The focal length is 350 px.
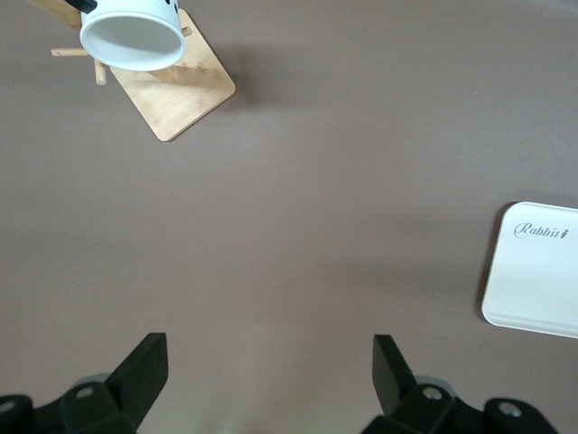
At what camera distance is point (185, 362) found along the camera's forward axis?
0.67 m

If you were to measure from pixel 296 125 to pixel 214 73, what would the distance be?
160 mm

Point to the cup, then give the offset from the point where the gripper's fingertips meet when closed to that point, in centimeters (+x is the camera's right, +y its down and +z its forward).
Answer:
[131,37], offset (-16.0, -25.6, 20.3)

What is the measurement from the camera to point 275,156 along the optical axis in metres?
0.60

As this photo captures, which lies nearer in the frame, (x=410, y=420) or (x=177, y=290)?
(x=410, y=420)

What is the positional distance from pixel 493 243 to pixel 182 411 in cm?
65.8

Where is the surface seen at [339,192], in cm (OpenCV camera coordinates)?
(8.1, -4.9, 60.3)

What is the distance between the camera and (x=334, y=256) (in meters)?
0.62

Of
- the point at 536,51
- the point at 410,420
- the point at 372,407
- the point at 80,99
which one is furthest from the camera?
the point at 372,407

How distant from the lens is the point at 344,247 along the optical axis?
24.23 inches

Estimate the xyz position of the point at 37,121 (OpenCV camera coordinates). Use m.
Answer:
(-0.451, -0.176, 0.615)

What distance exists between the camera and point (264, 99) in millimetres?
588

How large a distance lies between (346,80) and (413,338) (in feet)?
1.53

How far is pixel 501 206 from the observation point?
0.59 m

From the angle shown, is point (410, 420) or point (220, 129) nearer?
point (410, 420)

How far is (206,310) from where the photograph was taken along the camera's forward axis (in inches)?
25.48

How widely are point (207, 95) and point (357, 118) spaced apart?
0.833ft

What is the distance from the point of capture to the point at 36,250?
2.129 ft
